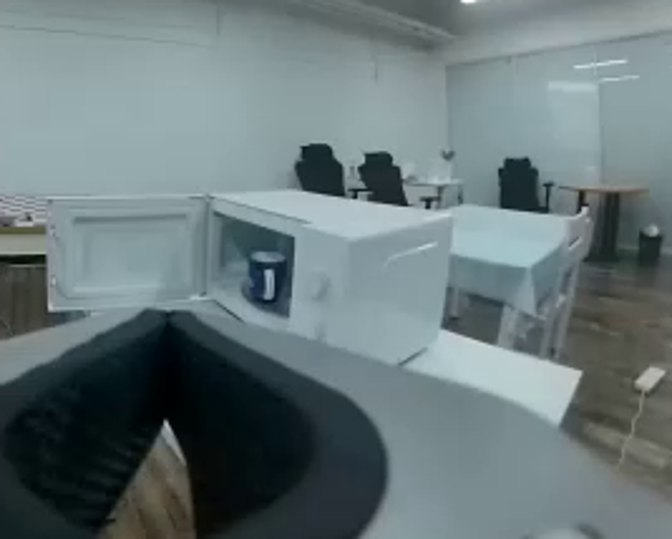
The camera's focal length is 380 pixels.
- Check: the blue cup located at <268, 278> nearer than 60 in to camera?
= Yes
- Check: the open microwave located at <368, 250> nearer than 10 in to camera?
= No
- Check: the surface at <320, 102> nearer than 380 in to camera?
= Yes
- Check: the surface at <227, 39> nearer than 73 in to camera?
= No
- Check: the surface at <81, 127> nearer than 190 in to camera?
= Yes
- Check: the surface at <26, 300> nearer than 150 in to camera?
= Yes
